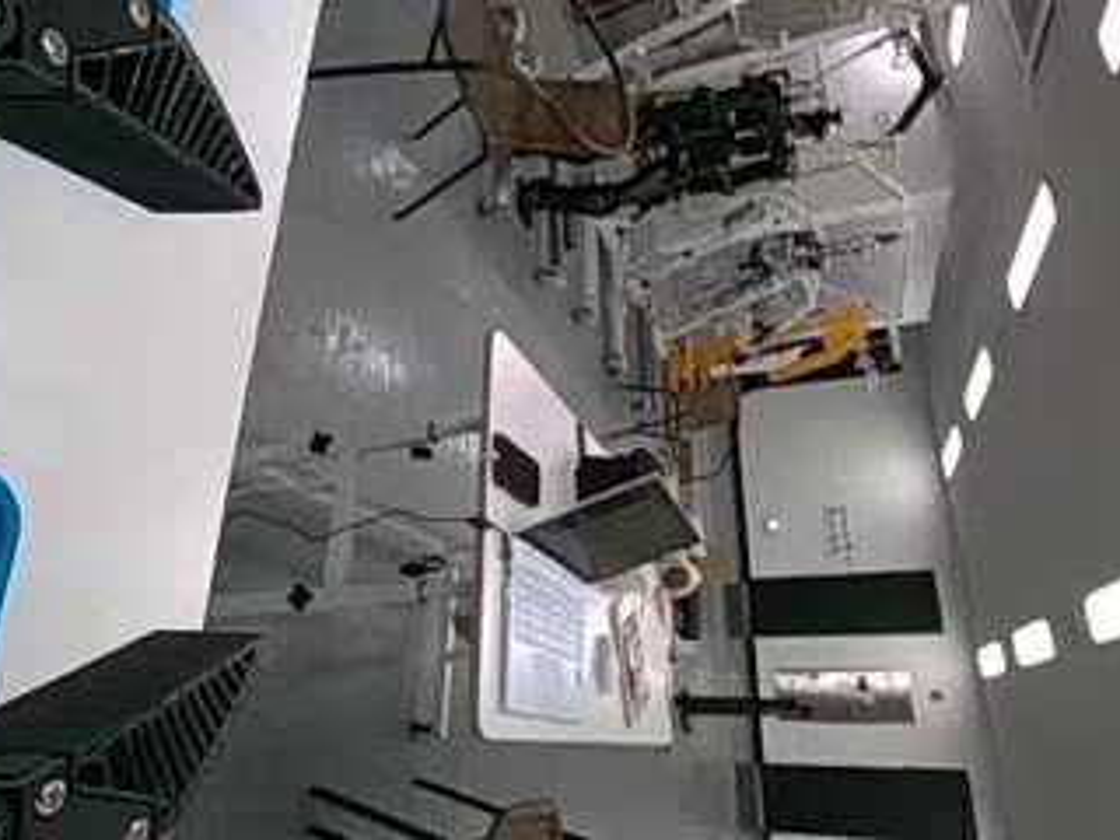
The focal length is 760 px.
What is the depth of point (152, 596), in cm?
45.0
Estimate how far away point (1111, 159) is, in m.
3.82
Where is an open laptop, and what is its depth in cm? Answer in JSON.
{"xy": [617, 530], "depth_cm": 119.8}
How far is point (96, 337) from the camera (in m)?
0.43
